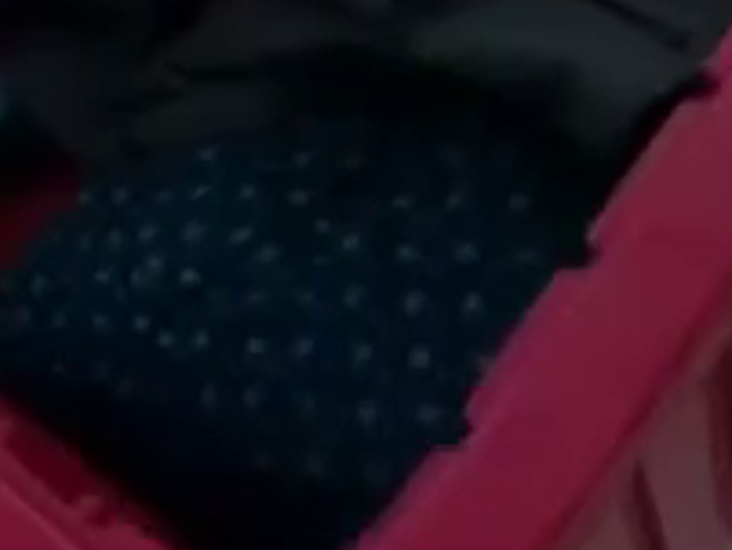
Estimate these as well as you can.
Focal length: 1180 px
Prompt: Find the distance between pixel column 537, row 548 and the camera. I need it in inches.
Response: about 6.3 inches

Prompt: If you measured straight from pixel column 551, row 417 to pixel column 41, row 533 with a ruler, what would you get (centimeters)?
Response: about 7.9 centimeters

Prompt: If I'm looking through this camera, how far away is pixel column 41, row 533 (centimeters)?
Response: about 17.7 centimeters

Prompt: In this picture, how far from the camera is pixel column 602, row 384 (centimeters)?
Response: about 16.9 centimeters

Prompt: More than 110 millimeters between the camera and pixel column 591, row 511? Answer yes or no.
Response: yes

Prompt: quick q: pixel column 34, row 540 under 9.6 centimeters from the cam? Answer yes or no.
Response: no

